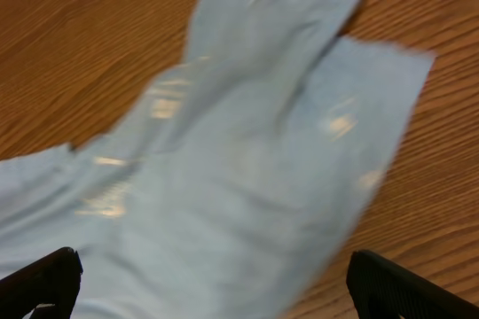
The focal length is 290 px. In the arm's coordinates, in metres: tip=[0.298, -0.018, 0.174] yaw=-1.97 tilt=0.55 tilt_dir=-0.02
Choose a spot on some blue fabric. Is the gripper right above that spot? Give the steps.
Blue fabric: at (205, 205)
Spot straight below the gripper: (257, 210)
Offset right in the picture ≈ -0.052 m
Offset up in the picture ≈ 0.004 m
Picture right, in the arm's axes = (cos(yaw), sin(yaw)) = (cos(-1.97), sin(-1.97)) = (-0.389, -0.921)
Picture up, in the arm's axes = (-sin(yaw), cos(yaw)) = (0.921, -0.389)
Move = offset right * picture right + offset up * picture up = -0.052 * (-0.389, -0.921) + 0.004 * (0.921, -0.389) = (0.024, 0.046) m
New position = tip + move = (0.298, -0.018) + (0.024, 0.046) = (0.322, 0.028) m
Distance to move = sqrt(0.024^2 + 0.046^2) = 0.052 m
Lined up (within 0.02 m)? 0.052 >= 0.02, so no
